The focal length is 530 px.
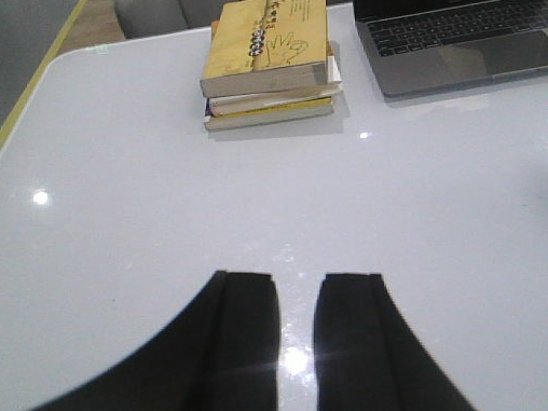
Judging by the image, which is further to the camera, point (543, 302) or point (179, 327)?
point (543, 302)

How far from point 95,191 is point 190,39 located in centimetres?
35.2

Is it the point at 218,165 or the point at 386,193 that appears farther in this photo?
the point at 218,165

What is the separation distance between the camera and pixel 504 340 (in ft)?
1.234

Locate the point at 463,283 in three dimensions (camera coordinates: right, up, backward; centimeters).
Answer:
(15.0, -6.2, -41.8)

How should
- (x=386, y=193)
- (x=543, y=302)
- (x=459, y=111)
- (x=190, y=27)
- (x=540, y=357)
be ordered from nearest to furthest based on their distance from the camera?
1. (x=540, y=357)
2. (x=543, y=302)
3. (x=386, y=193)
4. (x=459, y=111)
5. (x=190, y=27)

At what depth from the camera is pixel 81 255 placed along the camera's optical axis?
515 mm

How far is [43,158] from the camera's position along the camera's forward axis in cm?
64.9

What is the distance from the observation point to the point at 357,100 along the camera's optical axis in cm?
62.9

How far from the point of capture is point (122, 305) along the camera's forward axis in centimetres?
46.1

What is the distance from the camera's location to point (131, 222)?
0.538 m

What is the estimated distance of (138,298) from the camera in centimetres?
46.4

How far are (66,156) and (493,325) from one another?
0.503 metres

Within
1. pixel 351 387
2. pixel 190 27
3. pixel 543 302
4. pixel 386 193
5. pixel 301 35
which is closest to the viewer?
pixel 351 387

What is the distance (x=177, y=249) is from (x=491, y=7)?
1.823ft

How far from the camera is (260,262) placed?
0.469 m

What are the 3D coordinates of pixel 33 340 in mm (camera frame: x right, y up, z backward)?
(-197, -110, -451)

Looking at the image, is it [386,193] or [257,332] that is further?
[386,193]

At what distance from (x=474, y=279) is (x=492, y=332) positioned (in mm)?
48

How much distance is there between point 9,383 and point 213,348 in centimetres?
40.4

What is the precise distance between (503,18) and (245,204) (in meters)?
0.451

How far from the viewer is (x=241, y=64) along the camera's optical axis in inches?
23.96

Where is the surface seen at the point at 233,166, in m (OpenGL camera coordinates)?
(-0.044, 0.042, -0.576)
